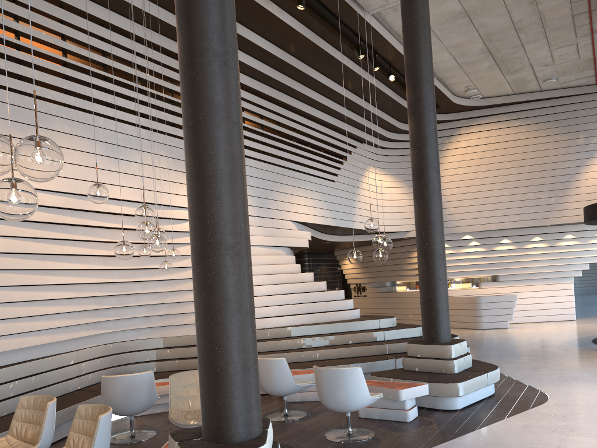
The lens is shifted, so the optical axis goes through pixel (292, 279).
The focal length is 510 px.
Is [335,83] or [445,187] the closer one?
[335,83]

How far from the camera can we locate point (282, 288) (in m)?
8.93

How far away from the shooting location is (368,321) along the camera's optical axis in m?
8.80

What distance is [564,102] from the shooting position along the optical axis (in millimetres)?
13266

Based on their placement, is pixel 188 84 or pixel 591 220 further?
pixel 591 220

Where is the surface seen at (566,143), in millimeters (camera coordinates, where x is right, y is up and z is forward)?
(7130, 3543, 13354)

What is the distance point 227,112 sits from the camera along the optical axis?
10.2 feet

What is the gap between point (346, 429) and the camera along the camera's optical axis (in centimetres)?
558

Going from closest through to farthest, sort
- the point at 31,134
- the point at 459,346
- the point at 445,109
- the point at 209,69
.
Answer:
the point at 209,69 < the point at 31,134 < the point at 459,346 < the point at 445,109

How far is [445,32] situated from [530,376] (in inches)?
255

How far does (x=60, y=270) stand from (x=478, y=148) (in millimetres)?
11606

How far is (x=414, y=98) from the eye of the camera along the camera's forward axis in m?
6.85

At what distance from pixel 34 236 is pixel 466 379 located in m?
5.31

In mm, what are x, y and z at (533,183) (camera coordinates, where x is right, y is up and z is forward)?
(6394, 2548, 13626)

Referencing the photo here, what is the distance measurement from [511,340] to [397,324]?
3.68 meters

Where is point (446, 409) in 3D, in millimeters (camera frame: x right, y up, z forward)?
(1823, -1529, 6070)

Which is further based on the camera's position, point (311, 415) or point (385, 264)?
point (385, 264)

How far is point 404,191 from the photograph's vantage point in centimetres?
1468

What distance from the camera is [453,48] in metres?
10.4

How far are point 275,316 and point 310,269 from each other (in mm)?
11195

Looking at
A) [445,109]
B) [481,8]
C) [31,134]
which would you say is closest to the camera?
[31,134]

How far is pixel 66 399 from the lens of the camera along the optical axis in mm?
6367

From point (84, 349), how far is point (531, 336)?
9782 millimetres
